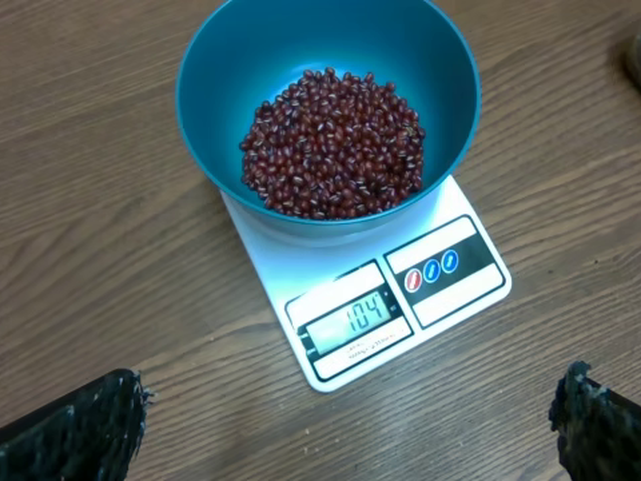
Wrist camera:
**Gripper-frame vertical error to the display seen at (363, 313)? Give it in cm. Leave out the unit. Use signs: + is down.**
9.6

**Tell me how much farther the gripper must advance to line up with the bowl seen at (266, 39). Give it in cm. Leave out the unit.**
24.6

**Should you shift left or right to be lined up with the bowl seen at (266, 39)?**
left

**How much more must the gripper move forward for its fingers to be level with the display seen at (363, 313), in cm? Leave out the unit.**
16.5

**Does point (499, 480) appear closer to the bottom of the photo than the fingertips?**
yes

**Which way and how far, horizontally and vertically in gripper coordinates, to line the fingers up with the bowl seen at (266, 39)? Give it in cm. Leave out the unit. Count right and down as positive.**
(-5.9, -6.7)

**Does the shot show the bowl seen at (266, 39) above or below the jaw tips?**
above

